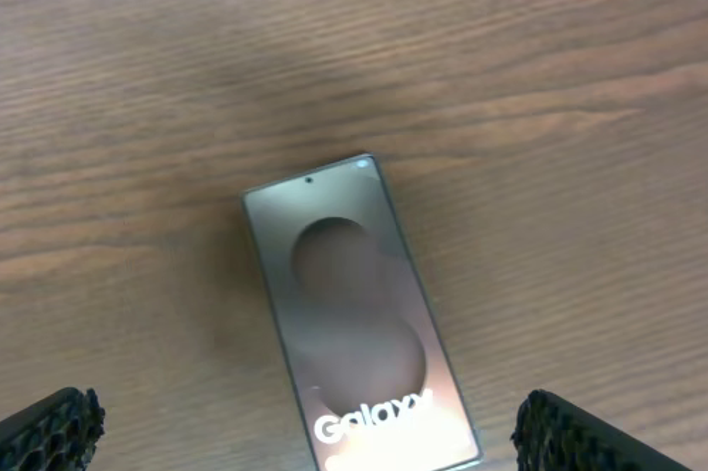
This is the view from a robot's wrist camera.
Input: Determine the axial distance between the fingertips and the phone at <385, 417>. Give it in inches.
Output: 3.7 inches
Input: How far apart sideways are the gripper tips and the phone at <385, 417>, and in what direction? Give it in inches.
Output: right by 1.5 inches
Input: Using the camera on the wrist, should the hand be nudged up or down to point right at the phone at <385, 417>?
Output: down
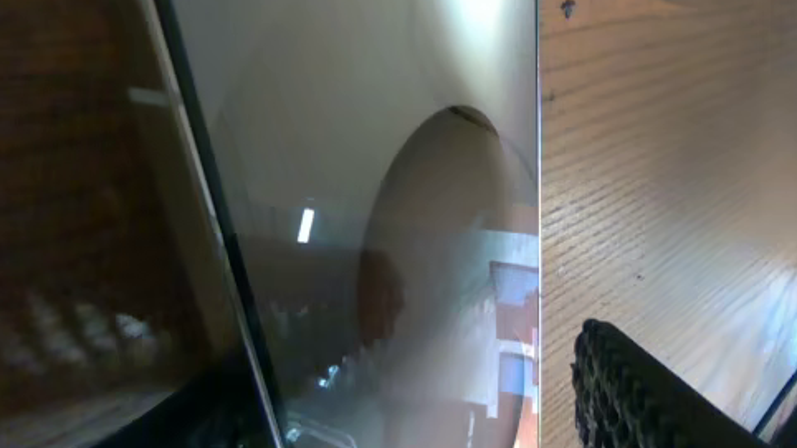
Input: Determine the axial distance between the fingertips and the phone at <343, 85>. Give it in inches.
Output: 0.5 inches
Input: How far apart sideways are the gripper tips and the phone at <343, 85>, and in what direction? Give it in inches.
Output: left by 0.6 inches
Input: Using the camera on the wrist, should the hand be nudged up or down to point right at the phone at <343, 85>?
Output: up
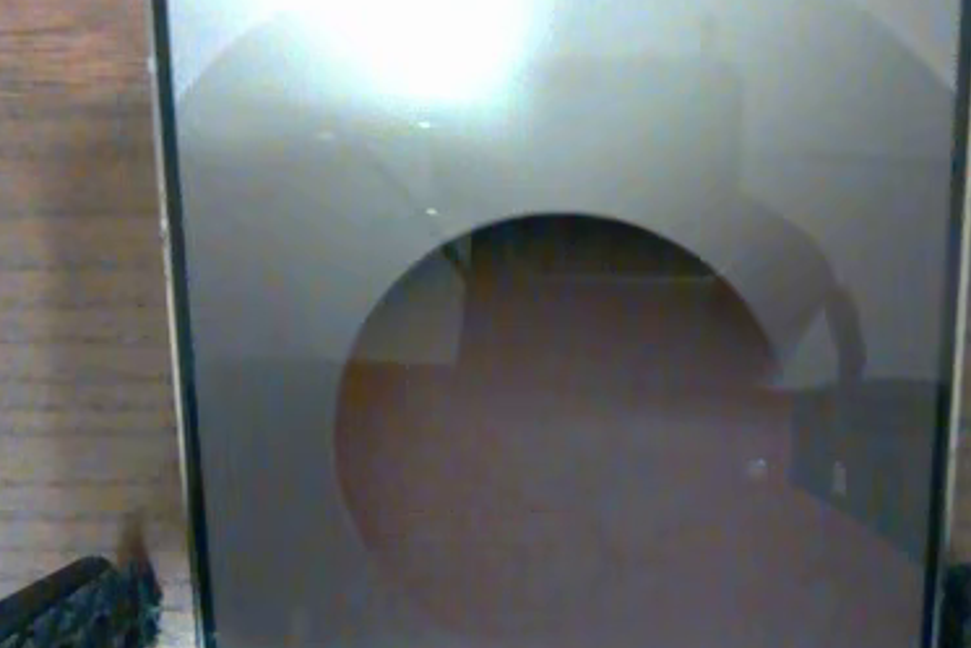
Input: Determine the axial distance between the fingertips and the phone at <566, 128>. Give it in inches.
Output: 0.4 inches
Input: Using the camera on the wrist, should the hand be nudged up or down to point right at the phone at <566, 128>?
Output: up
